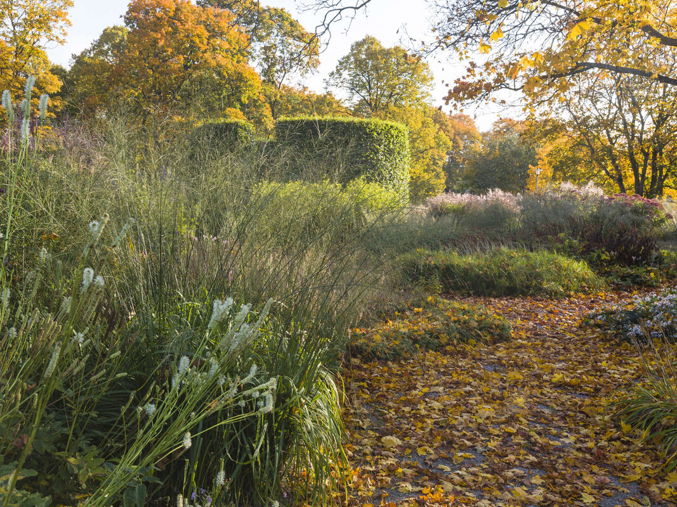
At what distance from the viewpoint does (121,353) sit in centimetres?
198

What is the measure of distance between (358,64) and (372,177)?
49.2ft

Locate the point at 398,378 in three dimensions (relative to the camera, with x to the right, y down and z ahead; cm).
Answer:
(54, 113, 438)

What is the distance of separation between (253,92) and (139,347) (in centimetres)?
1637

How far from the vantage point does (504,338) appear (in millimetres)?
5657

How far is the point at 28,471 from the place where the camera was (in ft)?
3.74

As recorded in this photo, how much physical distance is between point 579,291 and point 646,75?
11.0ft

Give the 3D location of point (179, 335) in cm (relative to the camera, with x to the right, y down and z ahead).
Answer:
(-67, 35, 202)

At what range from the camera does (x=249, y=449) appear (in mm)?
2096

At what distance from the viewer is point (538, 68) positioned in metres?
6.41

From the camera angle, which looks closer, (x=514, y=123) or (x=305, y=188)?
(x=305, y=188)

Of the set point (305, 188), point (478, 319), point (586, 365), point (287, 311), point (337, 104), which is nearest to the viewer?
point (287, 311)

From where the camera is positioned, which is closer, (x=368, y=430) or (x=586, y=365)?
(x=368, y=430)

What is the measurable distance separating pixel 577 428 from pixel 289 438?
229 centimetres

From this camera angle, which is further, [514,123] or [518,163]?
[518,163]

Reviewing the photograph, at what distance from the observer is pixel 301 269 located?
3.74 metres

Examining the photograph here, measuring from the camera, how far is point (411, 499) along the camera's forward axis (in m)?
2.62

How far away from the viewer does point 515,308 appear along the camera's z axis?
23.1 ft

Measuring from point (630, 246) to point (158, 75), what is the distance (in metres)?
15.3

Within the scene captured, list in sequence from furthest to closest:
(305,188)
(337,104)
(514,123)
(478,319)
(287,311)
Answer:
(337,104) > (514,123) > (478,319) > (305,188) > (287,311)

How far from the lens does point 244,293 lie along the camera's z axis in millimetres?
2655

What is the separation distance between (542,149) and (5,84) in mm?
25103

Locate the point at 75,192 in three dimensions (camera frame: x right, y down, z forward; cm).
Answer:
(-153, -36, 277)
